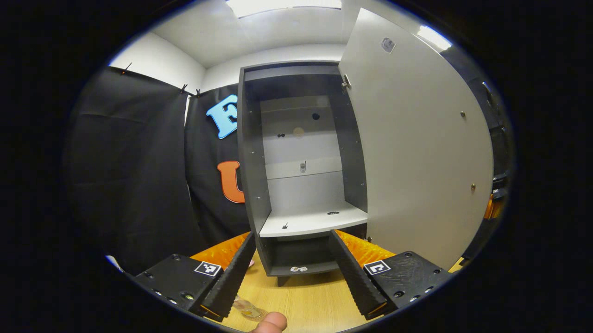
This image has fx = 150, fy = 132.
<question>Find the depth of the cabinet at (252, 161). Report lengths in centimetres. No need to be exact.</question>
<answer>About 45 centimetres from the camera.</answer>
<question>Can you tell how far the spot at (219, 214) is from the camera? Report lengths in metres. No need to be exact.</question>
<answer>Roughly 0.78 metres from the viewpoint.</answer>
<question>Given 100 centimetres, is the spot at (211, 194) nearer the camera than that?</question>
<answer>yes</answer>
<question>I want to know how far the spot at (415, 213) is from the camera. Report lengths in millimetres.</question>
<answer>187 millimetres.</answer>
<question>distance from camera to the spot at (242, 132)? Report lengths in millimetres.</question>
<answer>Looks like 369 millimetres.</answer>
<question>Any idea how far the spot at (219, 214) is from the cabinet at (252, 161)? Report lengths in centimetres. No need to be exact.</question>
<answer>They're about 58 centimetres apart.</answer>
